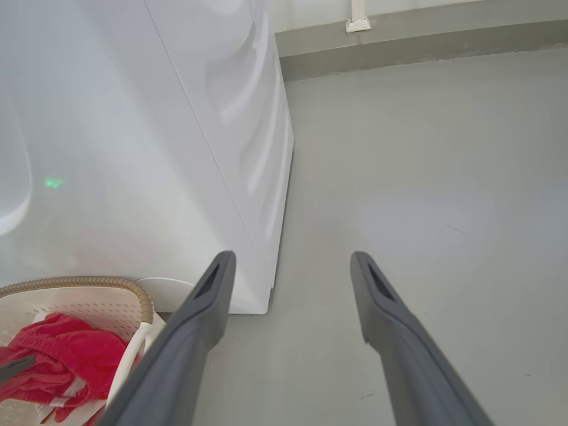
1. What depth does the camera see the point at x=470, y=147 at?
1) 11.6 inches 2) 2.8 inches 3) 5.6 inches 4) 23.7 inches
4)
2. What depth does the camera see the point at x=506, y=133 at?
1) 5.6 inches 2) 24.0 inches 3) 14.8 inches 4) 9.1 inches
2)
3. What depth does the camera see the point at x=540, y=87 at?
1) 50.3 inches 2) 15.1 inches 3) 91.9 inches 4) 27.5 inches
4)
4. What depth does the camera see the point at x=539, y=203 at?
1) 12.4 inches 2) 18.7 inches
2)
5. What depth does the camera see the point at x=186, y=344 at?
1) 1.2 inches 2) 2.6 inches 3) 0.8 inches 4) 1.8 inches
2)
